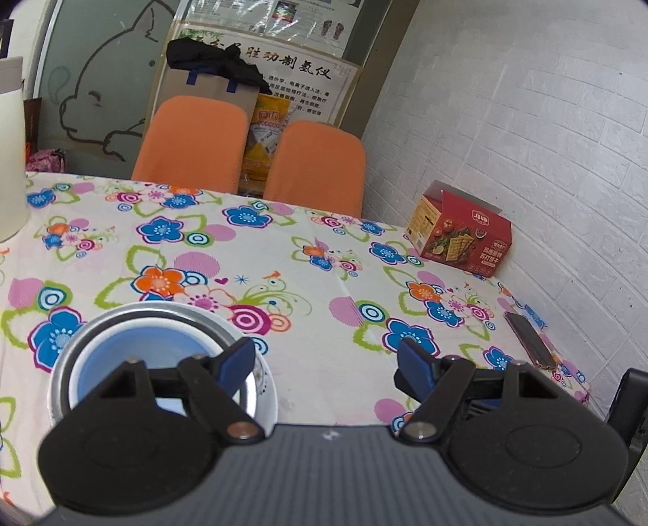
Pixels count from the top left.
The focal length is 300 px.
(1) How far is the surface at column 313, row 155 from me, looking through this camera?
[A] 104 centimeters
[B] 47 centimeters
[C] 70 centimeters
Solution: A
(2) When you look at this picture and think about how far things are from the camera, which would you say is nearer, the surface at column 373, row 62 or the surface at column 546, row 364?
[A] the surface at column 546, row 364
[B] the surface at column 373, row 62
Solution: A
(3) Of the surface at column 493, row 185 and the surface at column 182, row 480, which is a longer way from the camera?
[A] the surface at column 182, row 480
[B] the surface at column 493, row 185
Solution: B
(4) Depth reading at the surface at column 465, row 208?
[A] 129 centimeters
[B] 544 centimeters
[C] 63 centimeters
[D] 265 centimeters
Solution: C
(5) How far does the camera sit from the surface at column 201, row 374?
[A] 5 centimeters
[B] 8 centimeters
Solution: B
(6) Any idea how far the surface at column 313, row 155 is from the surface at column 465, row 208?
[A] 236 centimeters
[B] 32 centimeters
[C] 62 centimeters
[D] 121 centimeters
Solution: C
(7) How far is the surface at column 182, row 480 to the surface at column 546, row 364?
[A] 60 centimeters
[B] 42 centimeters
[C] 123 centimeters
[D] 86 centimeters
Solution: A
